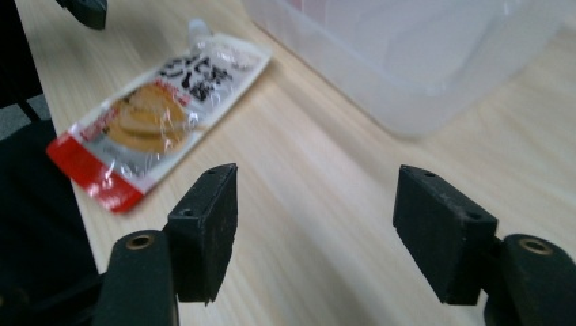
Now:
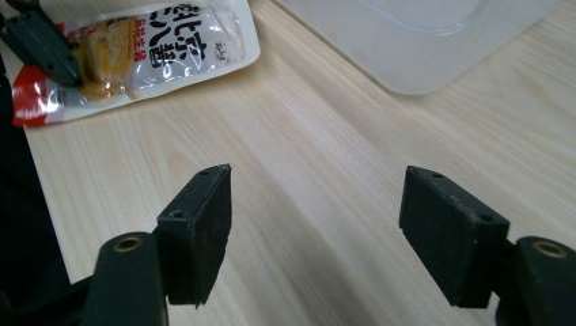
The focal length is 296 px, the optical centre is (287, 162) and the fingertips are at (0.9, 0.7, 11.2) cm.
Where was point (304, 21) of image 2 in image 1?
[313, 66]
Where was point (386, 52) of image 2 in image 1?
[385, 101]
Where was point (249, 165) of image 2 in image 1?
[263, 194]
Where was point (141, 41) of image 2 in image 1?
[174, 90]
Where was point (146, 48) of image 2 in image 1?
[183, 92]
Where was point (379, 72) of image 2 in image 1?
[380, 115]
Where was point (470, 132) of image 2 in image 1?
[462, 170]
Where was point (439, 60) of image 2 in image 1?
[430, 110]
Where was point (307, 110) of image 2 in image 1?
[316, 149]
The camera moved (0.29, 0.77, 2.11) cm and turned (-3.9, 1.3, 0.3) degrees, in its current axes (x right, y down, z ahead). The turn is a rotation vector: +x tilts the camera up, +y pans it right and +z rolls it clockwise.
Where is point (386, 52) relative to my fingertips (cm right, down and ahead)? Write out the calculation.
Match in image 1: (385, 101)
Lens distortion: small
With the camera's turn undone = (385, 101) rotated by (3.9, -1.3, -0.3) degrees = (379, 80)
Shift in y = 80 - 52 = 28 px
Pixels from centre = 80 - 162 = -82 px
Depth = (focal length × move down - pixels from centre × move ahead) / shift = (296 × 0.77 - (-82) × 2.11) / 28 = (227.92 - (-173.02)) / 28 = 400.94 / 28 = 14.3 cm
Right of the camera = (x - centre x) × depth / focal length = (386 - 287) × 14.3 / 296 = 4.8 cm
Down from the camera = (y - centre y) × depth / focal length = (52 - 162) × 14.3 / 296 = -5.3 cm
Offset = (right, down, depth) - fingertips = (4.8, -5.3, 14.3) - (0.9, 0.7, 11.2) = (3.9, -6.0, 3.1) cm
If I closed now, would that point be between the fingertips? no
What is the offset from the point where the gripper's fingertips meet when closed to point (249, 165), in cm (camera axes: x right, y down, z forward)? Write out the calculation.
Match in image 1: (263, 194)
Lens distortion: small
With the camera's turn undone = (263, 194) rotated by (3.9, -1.3, -0.3) degrees = (256, 174)
Shift in y = 174 - 165 = 9 px, too small to triangulate
Depth ≈ 15.9 cm
Right of the camera = (x - centre x) × depth / focal length = (249 - 287) × 15.9 / 296 = -2.0 cm
Down from the camera = (y - centre y) × depth / focal length = (165 - 162) × 15.9 / 296 = 0.2 cm
Offset = (right, down, depth) - fingertips = (-2.0, 0.2, 15.9) - (0.9, 0.7, 11.2) = (-2.9, -0.5, 4.7) cm
If I closed now, would that point be between the fingertips? no
